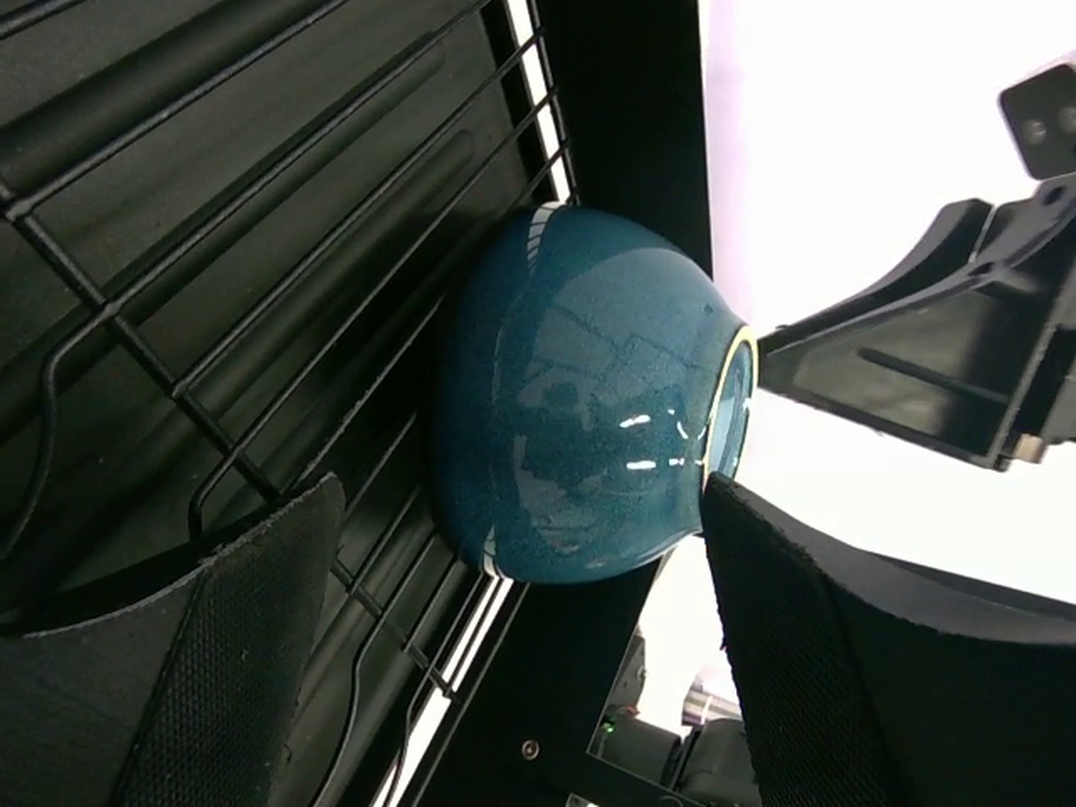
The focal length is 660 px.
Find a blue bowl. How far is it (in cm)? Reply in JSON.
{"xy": [599, 369], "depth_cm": 17.9}
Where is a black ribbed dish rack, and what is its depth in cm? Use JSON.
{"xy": [286, 130], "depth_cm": 15.7}
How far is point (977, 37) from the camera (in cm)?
46.9
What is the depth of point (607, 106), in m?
0.216
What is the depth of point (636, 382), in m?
0.179
